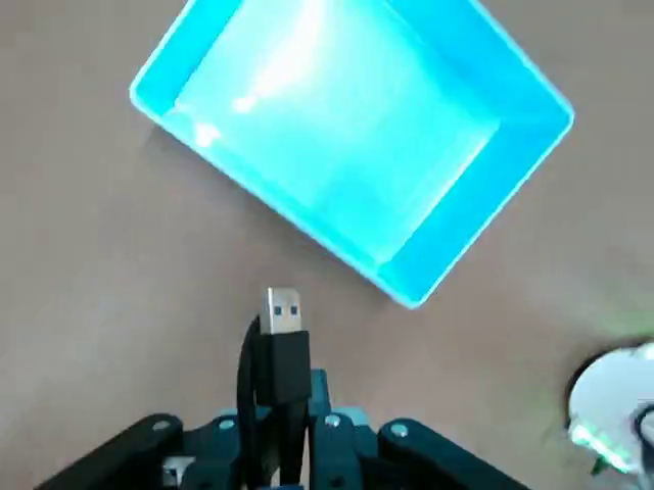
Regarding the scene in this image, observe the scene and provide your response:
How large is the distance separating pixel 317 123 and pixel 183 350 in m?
0.312

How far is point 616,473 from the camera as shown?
517 mm

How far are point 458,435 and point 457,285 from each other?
0.785ft

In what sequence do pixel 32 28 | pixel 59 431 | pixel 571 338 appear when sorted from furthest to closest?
pixel 571 338
pixel 59 431
pixel 32 28

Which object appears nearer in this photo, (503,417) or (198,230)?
(198,230)

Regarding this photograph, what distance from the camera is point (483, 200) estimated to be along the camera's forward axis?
416mm

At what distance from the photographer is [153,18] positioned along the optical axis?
382 millimetres

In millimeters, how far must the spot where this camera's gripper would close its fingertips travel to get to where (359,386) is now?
400

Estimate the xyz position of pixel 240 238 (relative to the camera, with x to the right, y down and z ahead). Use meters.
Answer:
(-0.100, -0.010, 0.452)

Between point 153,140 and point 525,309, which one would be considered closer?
point 153,140

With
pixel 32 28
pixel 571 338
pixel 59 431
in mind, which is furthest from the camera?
pixel 571 338

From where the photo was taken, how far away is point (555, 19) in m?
0.439

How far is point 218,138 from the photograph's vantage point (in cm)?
41.8

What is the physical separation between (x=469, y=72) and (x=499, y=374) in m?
0.403

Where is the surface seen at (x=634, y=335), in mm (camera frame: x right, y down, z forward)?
(449, 130, 576)

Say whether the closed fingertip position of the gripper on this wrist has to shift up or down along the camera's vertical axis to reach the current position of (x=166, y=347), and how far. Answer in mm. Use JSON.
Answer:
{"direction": "down", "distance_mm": 67}

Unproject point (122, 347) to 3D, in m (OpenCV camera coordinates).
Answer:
(-0.244, 0.120, 0.466)

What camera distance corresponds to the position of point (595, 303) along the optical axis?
551 millimetres

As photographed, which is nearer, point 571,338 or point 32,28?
point 32,28

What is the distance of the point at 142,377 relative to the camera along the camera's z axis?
1.574 ft

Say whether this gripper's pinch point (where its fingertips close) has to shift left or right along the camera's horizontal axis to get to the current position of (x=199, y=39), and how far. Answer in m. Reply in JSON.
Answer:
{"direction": "left", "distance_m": 0.107}

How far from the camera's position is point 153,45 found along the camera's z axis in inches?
15.26

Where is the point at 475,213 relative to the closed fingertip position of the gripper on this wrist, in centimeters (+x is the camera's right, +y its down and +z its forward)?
(16.3, -8.9, 25.7)

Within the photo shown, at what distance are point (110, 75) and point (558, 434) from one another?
766mm

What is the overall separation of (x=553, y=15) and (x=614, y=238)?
0.966 feet

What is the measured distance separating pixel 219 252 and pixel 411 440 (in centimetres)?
38.5

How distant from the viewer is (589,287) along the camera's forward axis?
0.542 metres
